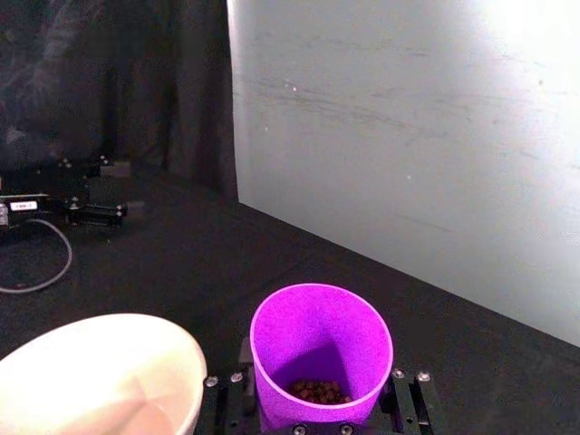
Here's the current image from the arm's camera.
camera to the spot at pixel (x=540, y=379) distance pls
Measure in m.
0.334

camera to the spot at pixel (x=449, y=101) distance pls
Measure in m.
0.648

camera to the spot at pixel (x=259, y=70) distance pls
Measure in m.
0.905

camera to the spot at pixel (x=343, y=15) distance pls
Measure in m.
0.729

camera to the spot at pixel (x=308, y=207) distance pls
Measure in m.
0.939

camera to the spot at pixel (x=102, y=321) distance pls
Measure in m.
0.259

